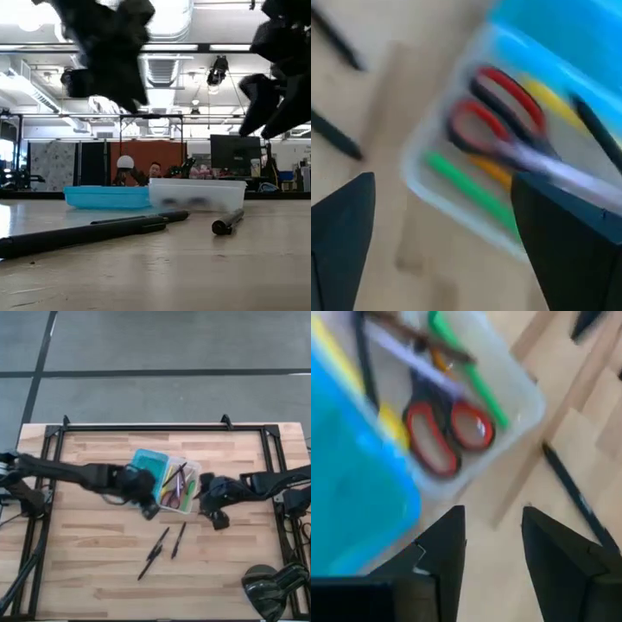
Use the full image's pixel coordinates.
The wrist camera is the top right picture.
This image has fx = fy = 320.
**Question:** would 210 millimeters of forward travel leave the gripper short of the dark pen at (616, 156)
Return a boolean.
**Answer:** false

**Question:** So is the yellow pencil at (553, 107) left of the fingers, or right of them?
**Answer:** right

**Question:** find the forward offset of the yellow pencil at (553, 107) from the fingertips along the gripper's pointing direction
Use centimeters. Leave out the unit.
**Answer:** 13.5

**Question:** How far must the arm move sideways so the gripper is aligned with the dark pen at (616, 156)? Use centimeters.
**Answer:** right by 12.8

